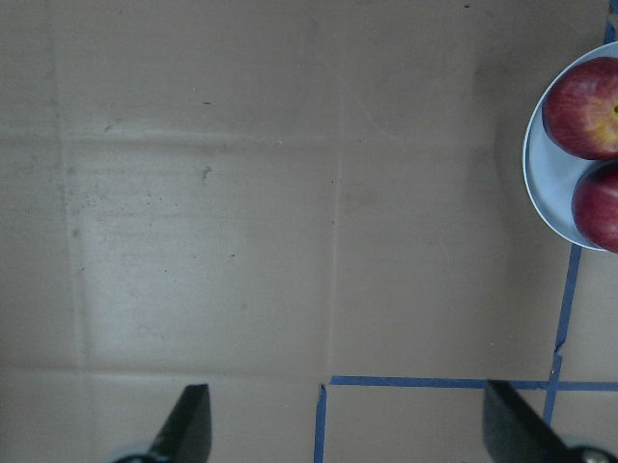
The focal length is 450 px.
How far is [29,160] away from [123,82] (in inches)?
4.51

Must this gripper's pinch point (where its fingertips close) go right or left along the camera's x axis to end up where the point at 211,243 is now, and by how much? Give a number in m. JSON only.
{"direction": "left", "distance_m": 0.106}

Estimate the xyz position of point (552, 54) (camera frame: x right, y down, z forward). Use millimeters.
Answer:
(212, -155, 392)

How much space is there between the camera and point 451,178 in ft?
1.360

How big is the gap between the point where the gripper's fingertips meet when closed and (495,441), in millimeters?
51

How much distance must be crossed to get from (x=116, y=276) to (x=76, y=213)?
0.227 feet

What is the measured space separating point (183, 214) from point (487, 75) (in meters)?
0.301

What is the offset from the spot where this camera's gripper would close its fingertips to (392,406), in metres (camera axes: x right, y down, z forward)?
(0.072, 0.123, 0.303)

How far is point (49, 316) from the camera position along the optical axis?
44.2 cm

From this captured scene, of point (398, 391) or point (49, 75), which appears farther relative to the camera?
point (398, 391)

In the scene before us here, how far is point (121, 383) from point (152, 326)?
0.072 metres

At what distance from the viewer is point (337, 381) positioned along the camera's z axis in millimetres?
457

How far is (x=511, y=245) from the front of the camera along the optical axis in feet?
1.404

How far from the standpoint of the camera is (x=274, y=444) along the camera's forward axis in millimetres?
472

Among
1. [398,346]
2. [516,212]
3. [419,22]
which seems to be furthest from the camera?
[398,346]

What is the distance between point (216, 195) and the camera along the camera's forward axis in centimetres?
41.7

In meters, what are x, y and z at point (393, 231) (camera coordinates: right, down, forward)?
(0.078, 0.000, 0.425)

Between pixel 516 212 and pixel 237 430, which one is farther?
pixel 237 430

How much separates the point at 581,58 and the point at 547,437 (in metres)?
0.363

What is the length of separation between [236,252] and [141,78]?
17.6 centimetres

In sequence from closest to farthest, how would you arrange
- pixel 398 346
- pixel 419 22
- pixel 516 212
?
pixel 419 22 → pixel 516 212 → pixel 398 346

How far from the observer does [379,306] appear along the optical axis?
1.445 ft

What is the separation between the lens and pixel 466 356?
452 millimetres

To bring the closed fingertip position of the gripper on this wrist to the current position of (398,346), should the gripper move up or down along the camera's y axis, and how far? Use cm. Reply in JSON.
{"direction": "down", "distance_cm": 5.8}

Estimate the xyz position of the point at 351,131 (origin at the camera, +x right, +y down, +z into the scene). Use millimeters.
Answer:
(37, -90, 406)

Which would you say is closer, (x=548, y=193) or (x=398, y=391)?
(x=548, y=193)

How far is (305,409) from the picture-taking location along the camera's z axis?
463 millimetres
